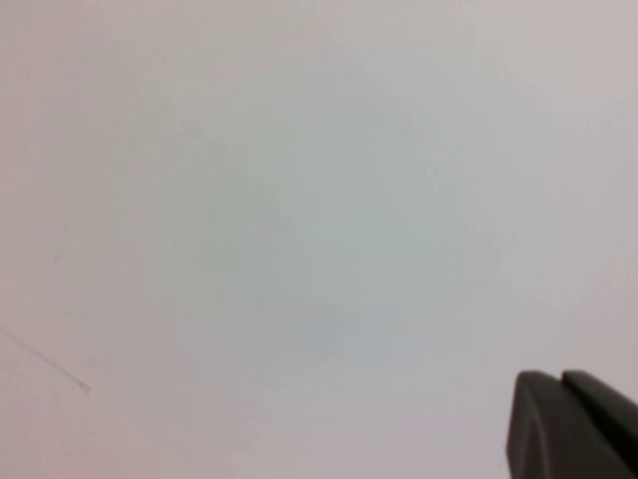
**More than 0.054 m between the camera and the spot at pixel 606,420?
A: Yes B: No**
A

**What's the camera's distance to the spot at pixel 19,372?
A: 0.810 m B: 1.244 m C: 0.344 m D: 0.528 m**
D

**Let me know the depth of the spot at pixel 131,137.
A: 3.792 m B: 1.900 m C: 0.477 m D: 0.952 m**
C

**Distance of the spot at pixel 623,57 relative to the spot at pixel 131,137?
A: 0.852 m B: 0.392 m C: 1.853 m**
B

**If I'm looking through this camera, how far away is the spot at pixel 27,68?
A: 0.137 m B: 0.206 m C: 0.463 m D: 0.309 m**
C

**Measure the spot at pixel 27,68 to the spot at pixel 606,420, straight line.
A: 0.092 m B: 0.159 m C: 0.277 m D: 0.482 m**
D

